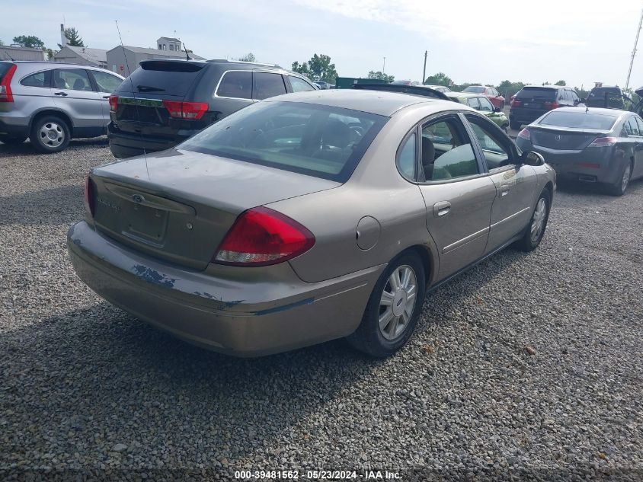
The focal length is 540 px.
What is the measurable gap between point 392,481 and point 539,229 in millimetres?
4212

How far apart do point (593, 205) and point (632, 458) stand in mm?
6921

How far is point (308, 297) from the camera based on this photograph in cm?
267

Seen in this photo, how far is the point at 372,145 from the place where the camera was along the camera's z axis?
10.6 feet

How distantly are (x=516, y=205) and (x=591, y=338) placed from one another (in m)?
1.44

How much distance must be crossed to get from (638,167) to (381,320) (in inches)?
361

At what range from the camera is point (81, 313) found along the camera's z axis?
12.2 feet

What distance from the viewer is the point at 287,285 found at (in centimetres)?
258

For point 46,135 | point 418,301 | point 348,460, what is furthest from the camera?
point 46,135

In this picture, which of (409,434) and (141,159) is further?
(141,159)

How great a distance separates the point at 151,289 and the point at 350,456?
49.6 inches

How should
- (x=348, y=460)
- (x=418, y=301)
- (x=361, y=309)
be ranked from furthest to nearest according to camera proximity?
(x=418, y=301), (x=361, y=309), (x=348, y=460)

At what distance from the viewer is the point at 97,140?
12.3 metres

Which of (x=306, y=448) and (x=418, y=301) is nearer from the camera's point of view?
(x=306, y=448)

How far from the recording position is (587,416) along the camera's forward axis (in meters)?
3.00

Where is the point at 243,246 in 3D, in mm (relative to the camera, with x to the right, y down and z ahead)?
(-367, 25, 2541)

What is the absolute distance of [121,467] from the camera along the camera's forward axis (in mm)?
2344

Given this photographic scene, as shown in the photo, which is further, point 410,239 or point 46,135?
point 46,135

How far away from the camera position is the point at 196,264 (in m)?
2.64

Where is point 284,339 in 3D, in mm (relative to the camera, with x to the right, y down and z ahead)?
(-182, 483, 2658)

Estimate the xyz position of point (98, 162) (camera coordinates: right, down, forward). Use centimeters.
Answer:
(-392, -138, 953)

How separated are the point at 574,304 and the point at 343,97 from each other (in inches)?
102

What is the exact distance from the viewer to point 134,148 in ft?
22.1
